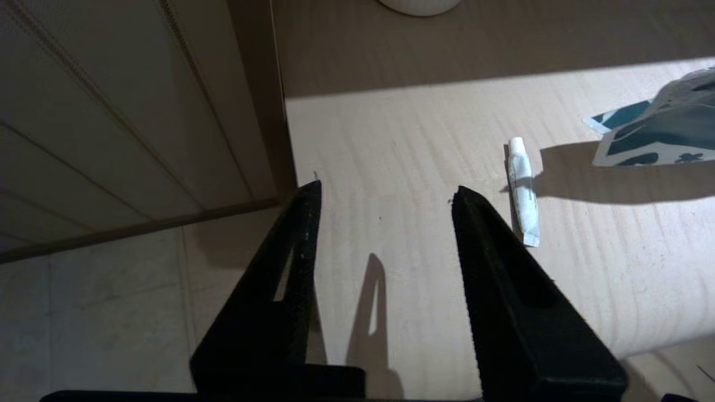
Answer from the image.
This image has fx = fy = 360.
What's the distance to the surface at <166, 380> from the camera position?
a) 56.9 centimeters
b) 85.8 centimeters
b) 85.8 centimeters
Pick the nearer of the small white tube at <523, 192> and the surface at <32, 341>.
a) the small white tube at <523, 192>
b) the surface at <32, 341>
a) the small white tube at <523, 192>
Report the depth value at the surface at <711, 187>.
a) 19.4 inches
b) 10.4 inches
b) 10.4 inches
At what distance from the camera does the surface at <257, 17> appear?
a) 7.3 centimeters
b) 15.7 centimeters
b) 15.7 centimeters
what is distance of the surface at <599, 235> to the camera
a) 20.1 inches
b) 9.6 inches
b) 9.6 inches
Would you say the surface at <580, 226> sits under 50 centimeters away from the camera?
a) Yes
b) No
a) Yes
